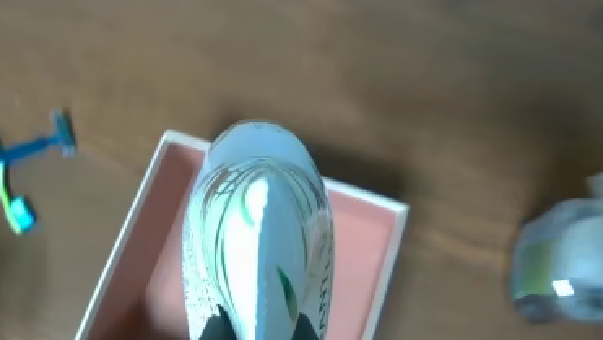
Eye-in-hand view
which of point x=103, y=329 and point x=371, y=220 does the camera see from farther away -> Point x=371, y=220 is the more distant one.
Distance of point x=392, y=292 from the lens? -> Approximately 0.448 meters.
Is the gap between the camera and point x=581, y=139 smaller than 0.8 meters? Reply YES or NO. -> YES
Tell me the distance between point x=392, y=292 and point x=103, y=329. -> Around 0.235 meters.
